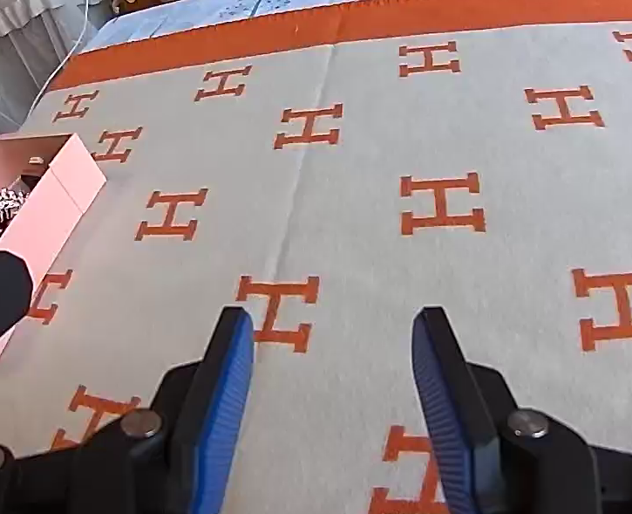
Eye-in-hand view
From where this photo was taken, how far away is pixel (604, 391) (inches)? Roughly 7.9 inches from the viewpoint.
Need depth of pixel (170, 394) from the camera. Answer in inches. It's 3.8 inches away.
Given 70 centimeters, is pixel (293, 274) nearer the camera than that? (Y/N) Y
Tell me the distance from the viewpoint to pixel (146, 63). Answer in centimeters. I'd estimate 49.8 centimeters.
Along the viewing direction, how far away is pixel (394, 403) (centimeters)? Somewhere near 22.8 centimeters.
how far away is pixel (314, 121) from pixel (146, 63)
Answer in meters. Around 0.240 meters, point to point.
